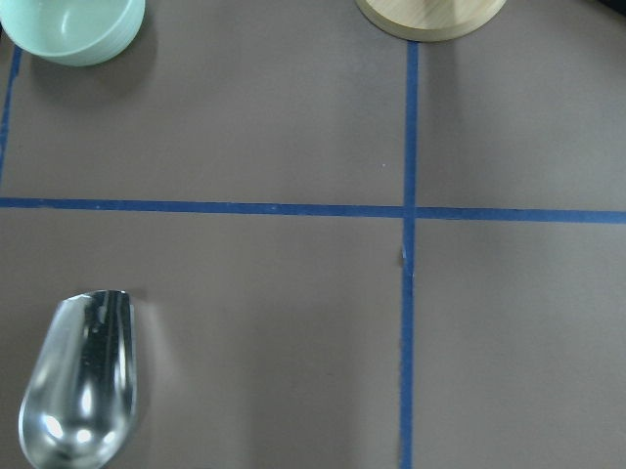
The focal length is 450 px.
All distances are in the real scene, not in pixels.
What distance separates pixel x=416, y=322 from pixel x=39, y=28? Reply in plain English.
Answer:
It's about 0.442 m.
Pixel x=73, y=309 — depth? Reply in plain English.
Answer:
The camera is 0.401 m from pixel x=73, y=309.
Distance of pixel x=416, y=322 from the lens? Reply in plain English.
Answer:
The camera is 0.372 m from pixel x=416, y=322.
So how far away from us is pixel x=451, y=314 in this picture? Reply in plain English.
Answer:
About 0.370 m from the camera.
